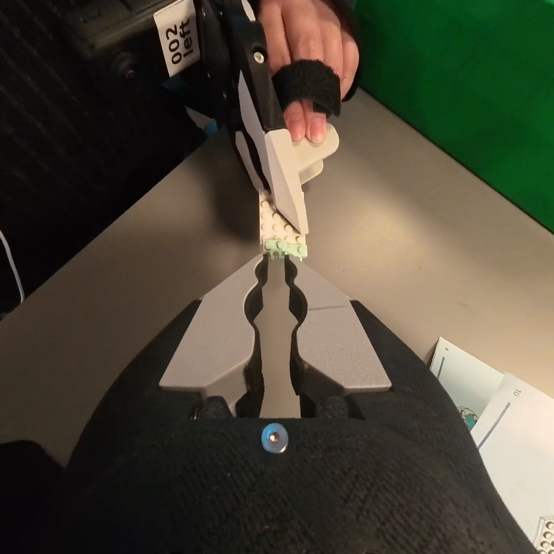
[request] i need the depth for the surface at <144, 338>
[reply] About 18.1 cm
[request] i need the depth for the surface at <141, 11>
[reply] About 13.7 cm
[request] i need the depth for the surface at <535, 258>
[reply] About 19.1 cm
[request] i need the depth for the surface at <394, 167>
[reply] About 21.3 cm
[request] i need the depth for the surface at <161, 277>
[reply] About 19.3 cm
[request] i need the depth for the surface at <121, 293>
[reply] About 19.0 cm
